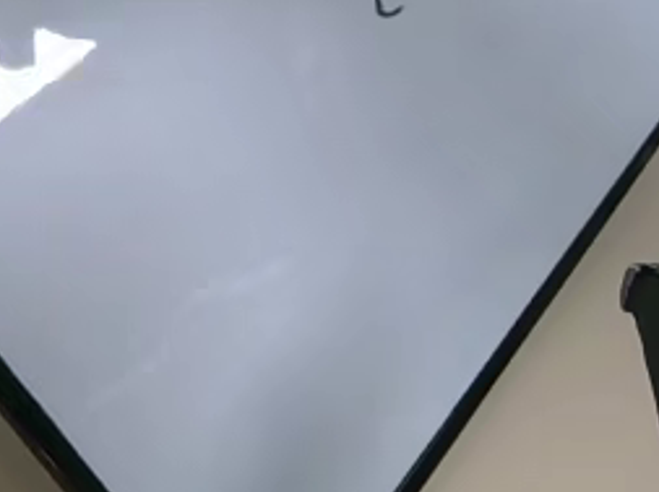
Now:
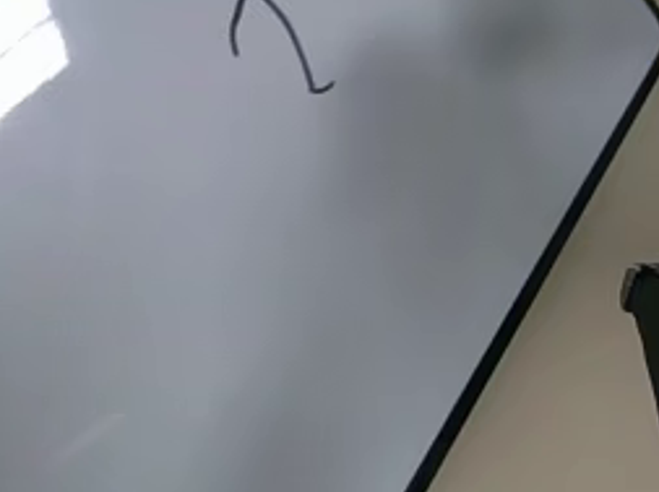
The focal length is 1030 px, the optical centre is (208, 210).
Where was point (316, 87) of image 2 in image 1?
[384, 10]
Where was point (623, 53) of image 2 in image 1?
out of view
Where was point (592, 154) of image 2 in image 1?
out of view
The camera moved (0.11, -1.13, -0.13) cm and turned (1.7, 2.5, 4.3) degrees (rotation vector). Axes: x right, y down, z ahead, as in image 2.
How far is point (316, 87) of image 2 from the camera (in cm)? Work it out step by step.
Same point in image 1: (384, 10)
Lens distortion: small
Corrected for the turn = (384, 10) rotated by (-1.7, -2.5, -4.3) degrees = (323, 32)
Disparity in y = 32 - 87 = -55 px
Pixels from centre = 32 - 210 = -178 px
Depth = (focal length · move down - pixels from centre · move ahead) / disparity = (1030 · (-1.13) - (-178) · (-0.13)) / (-55) = (-1163.9 - 23.14) / (-55) = -1187.04 / (-55) = 21.6 cm
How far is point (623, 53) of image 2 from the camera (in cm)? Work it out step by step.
Same point in image 1: out of view, so can't triangulate
Depth by eye ≈ 27.8 cm
